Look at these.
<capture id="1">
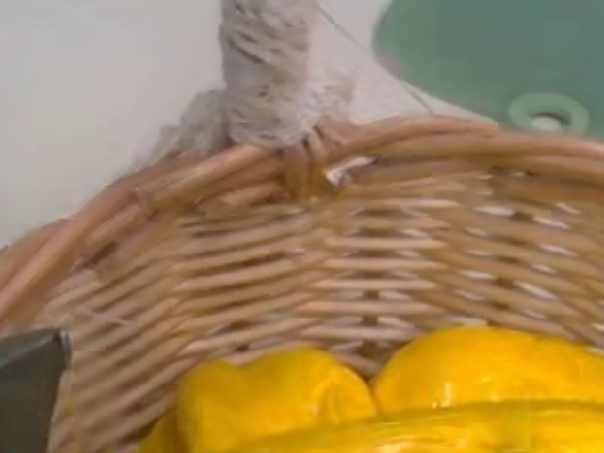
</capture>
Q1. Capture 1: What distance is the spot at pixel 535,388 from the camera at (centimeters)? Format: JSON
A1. {"estimate_cm": 19.4}

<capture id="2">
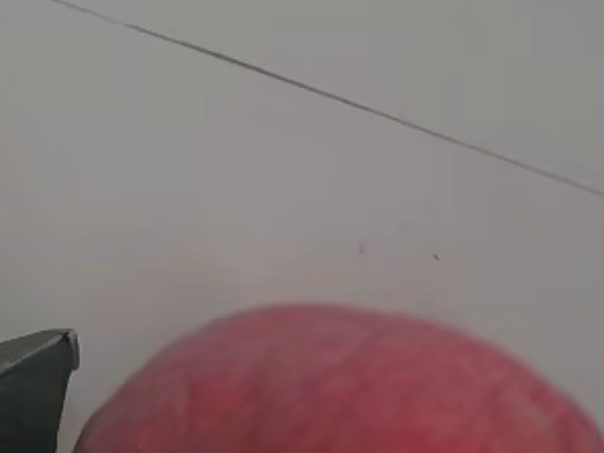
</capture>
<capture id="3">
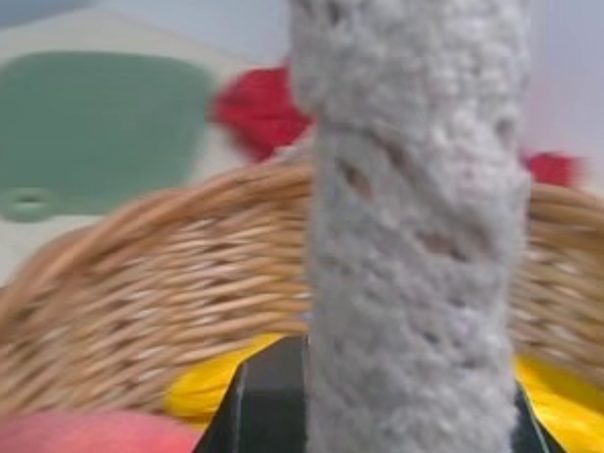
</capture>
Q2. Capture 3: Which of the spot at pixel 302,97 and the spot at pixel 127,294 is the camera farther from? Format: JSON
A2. {"estimate": "spot at pixel 127,294"}

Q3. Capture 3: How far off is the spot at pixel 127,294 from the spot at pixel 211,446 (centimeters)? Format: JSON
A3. {"estimate_cm": 18.6}

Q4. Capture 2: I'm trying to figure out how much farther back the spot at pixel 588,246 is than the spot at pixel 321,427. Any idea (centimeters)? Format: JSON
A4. {"estimate_cm": 7.4}

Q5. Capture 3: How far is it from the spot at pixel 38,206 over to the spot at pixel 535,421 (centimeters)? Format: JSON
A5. {"estimate_cm": 47.6}

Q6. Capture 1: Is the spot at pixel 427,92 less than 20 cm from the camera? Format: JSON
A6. {"estimate": false}

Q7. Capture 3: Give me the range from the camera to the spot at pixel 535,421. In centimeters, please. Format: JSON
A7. {"estimate_cm": 7.6}

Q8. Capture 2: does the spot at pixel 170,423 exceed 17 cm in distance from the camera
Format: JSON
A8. {"estimate": false}

